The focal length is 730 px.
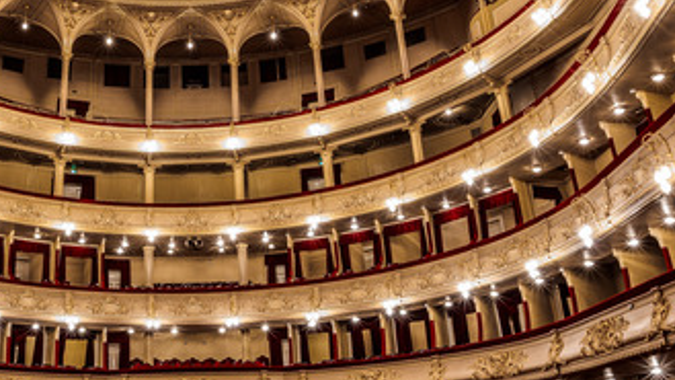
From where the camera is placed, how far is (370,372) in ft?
74.6

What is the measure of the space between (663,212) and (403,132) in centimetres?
1400

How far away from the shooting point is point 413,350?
80.8 ft

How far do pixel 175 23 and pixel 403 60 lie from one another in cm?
963

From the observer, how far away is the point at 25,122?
25.5 metres

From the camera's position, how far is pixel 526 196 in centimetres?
2321

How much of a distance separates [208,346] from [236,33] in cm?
1259

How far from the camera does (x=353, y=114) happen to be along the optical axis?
90.6ft

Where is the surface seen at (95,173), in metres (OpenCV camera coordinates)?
(-9.85, -0.64, 28.62)

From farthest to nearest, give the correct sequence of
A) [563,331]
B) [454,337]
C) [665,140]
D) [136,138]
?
[136,138]
[454,337]
[563,331]
[665,140]

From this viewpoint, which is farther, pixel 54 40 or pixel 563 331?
pixel 54 40

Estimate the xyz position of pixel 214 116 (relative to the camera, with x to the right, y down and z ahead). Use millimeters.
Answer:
(-5499, -3263, 31910)

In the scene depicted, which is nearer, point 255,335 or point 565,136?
point 565,136

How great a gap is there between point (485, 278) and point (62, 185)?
15.1 meters

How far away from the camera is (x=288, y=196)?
86.6ft

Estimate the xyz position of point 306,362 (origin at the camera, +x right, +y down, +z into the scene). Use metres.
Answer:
(-1.19, 5.66, 25.10)

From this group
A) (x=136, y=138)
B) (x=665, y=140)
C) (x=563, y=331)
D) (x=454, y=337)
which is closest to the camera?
(x=665, y=140)

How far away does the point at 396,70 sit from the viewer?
1227 inches

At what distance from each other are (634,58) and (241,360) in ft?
53.5

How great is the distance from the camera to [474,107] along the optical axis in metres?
27.3

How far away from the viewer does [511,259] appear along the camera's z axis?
2109cm

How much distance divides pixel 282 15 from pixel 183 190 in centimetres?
833

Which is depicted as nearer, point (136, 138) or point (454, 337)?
point (454, 337)
